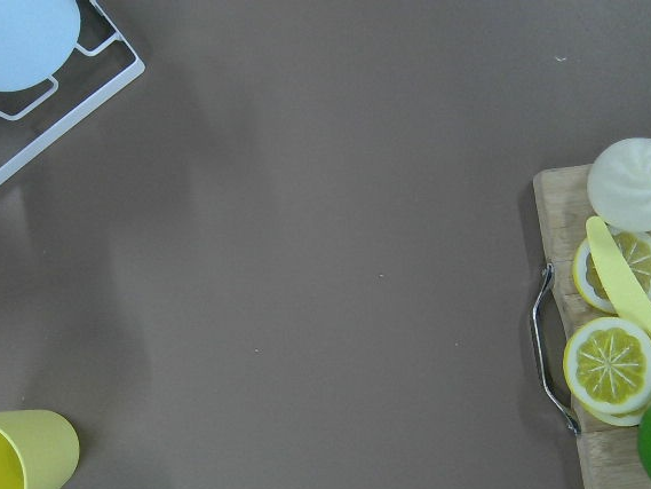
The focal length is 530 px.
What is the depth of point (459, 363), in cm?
36.1
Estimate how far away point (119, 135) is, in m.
0.383
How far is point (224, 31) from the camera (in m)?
0.386
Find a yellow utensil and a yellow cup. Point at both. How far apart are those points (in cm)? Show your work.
Yellow utensil: pixel (626, 286), depth ≈ 33.6 cm
Yellow cup: pixel (5, 475), depth ≈ 35.4 cm
Difference in the image plane ≈ 42.3 cm
Depth difference = 35.4 − 33.6 = 1.8 cm
Straight-line distance = √(difference in the image plane² + depth difference²) = √(42.3² + 1.8²) = 42.3 cm
